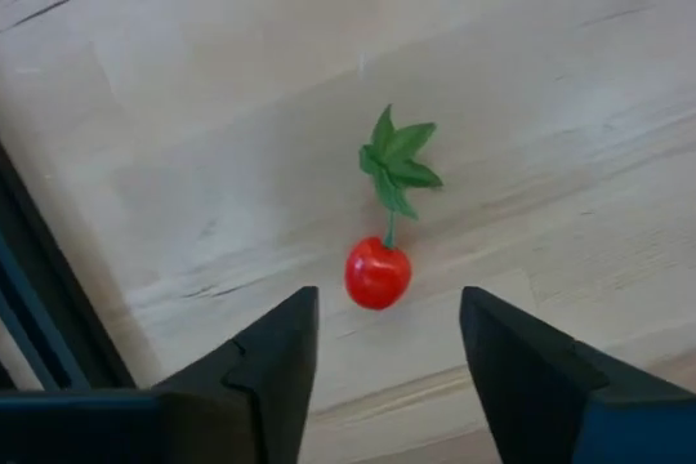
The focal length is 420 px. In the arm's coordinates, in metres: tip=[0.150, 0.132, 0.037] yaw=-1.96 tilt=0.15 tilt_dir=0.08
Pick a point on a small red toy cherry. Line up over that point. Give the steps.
Small red toy cherry: at (377, 273)
Spot straight below the gripper: (396, 265)
Offset right in the picture ≈ -0.007 m
Offset up in the picture ≈ -0.003 m
Picture right, in the arm's axes = (cos(yaw), sin(yaw)) = (cos(-1.96), sin(-1.96)) = (-0.379, -0.925)
Picture up, in the arm's axes = (-sin(yaw), cos(yaw)) = (0.925, -0.379)
Move = offset right × picture right + offset up × picture up = -0.007 × (-0.379, -0.925) + (-0.003) × (0.925, -0.379) = (0.000, 0.008) m
Target = tip + move = (0.150, 0.132) + (0.000, 0.008) = (0.150, 0.140) m
Length of the move = √(0.000² + 0.008²) = 0.008 m
Already lined up (within 0.02 m)? 0.008 < 0.02, so yes
